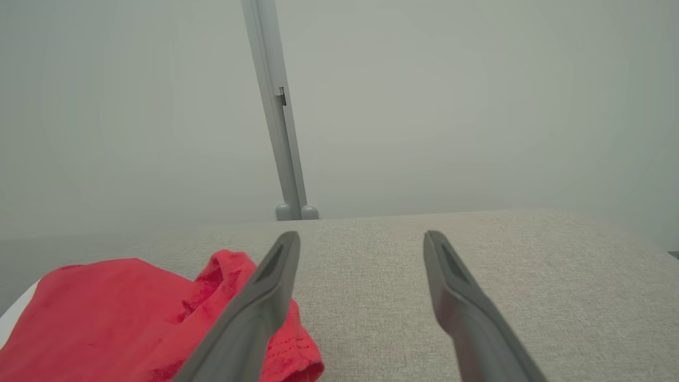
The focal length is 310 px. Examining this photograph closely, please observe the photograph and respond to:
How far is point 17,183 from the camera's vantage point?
785 mm

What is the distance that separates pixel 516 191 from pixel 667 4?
0.417 m

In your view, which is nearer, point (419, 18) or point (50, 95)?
point (419, 18)

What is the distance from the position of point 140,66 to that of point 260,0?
284mm

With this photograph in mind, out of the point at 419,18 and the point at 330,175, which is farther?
the point at 330,175

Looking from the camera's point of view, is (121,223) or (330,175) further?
(121,223)

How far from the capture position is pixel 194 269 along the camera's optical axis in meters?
0.326

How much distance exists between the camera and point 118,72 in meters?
0.656

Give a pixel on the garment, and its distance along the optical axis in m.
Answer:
[114,330], 0.218 m

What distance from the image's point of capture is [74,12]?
612 mm

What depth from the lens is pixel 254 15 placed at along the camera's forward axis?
59.2 cm

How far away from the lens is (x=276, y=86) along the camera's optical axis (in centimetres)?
63.6

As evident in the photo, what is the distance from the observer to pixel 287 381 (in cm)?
15.1

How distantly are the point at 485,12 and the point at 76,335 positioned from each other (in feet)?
2.257

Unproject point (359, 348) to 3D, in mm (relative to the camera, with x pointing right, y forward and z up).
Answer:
(14, 216, -115)

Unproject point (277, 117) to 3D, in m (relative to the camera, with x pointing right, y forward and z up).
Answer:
(-0.131, 0.673, 0.156)

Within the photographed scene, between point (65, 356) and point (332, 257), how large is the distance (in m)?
0.219

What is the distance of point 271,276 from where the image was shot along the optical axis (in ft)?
0.277
